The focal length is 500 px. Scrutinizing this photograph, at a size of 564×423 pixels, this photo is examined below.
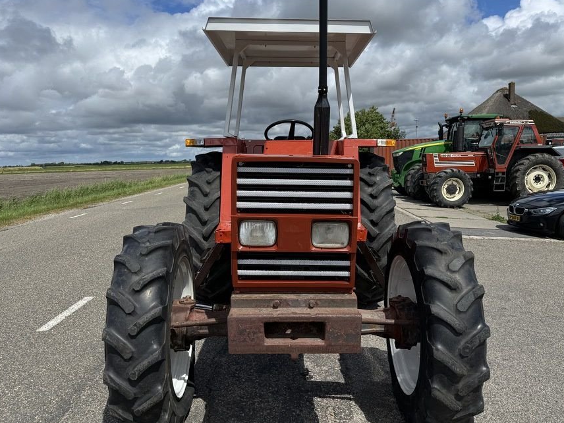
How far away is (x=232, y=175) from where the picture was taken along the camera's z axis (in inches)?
102

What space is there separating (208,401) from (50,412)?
3.13ft

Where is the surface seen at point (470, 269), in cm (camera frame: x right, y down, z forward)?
(100, 31, 262)

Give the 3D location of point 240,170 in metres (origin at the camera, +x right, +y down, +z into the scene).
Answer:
(-0.21, -0.21, 2.58)

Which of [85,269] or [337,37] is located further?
[85,269]

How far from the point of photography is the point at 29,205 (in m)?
17.5

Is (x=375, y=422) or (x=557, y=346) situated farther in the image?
(x=557, y=346)

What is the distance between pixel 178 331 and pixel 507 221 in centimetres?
961

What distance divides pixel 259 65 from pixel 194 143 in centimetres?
131

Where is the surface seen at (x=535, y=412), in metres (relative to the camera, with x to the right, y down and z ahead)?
(1.53, 1.22, 2.99)

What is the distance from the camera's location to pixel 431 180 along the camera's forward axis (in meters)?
14.9

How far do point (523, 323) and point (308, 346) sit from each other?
303 cm

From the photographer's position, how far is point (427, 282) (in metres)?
2.55

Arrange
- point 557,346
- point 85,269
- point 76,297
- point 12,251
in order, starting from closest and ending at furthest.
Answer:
point 557,346 → point 76,297 → point 85,269 → point 12,251

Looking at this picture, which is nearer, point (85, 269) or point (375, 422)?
point (375, 422)

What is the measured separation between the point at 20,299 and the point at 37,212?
426 inches

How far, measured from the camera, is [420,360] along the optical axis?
2581 millimetres

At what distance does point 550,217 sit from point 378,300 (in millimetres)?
6266

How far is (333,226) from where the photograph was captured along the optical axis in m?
2.63

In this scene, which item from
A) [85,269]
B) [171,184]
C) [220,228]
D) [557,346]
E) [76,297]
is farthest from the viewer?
[171,184]

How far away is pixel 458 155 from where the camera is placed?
15.6 m

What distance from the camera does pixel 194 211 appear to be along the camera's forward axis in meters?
4.19

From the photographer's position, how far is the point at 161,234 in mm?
2747
